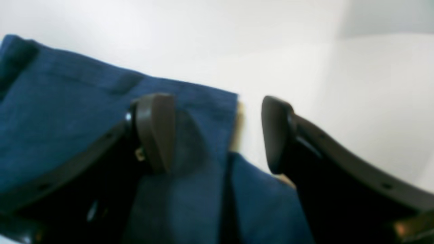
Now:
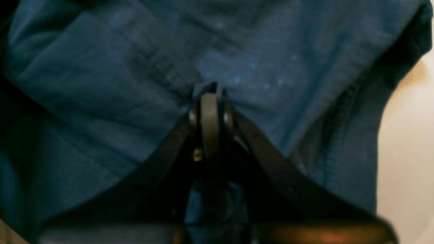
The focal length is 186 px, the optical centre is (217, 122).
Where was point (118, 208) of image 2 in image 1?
on the gripper
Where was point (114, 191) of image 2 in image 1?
on the gripper
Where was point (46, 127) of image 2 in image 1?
out of view
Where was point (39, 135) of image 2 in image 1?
out of view
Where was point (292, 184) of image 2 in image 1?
on the gripper
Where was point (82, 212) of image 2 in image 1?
on the gripper
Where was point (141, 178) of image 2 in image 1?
on the gripper
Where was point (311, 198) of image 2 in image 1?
on the gripper
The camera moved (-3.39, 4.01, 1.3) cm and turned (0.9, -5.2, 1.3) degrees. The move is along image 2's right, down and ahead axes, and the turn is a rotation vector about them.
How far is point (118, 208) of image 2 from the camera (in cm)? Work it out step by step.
Same point in image 1: it moves with the camera, so can't triangulate
Depth by eye ≈ 4.8 cm
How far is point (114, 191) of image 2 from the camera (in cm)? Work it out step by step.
Same point in image 1: it moves with the camera, so can't triangulate
Depth by eye ≈ 5.3 cm
